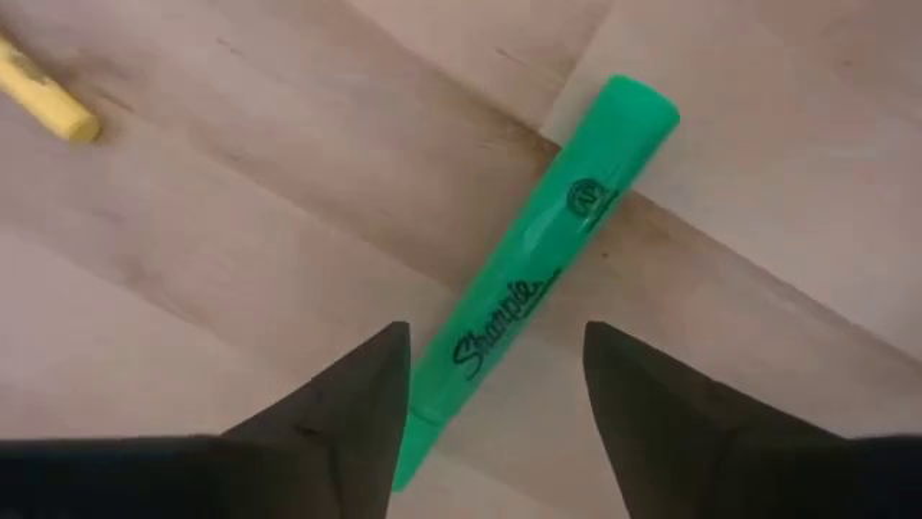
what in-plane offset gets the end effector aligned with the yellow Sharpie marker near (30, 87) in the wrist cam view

Left 11.3 centimetres and up 5.6 centimetres

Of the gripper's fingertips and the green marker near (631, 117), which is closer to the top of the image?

The green marker near (631, 117)

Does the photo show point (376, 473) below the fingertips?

Yes

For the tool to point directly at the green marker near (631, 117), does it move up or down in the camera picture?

Up

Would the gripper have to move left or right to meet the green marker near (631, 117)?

Right

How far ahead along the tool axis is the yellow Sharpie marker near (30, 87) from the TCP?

2.4 centimetres

